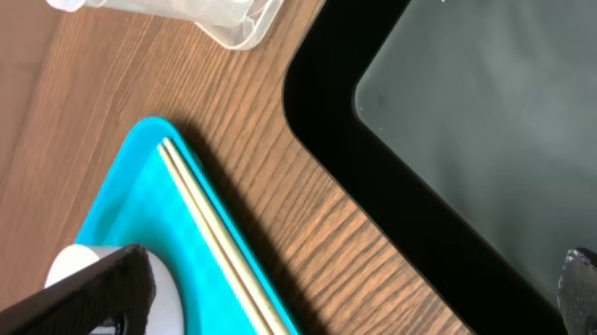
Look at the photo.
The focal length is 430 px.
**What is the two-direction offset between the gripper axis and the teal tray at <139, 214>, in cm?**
Move 16.7 centimeters left and 13.6 centimeters down.

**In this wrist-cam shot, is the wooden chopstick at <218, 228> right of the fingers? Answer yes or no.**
no

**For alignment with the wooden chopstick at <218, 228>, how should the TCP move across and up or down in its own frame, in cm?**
Move 8.4 centimeters left and 10.3 centimeters down.

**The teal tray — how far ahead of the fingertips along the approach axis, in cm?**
That'd be 19.3 centimeters.

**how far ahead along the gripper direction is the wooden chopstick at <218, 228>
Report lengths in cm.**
About 13.7 centimeters, forward only.

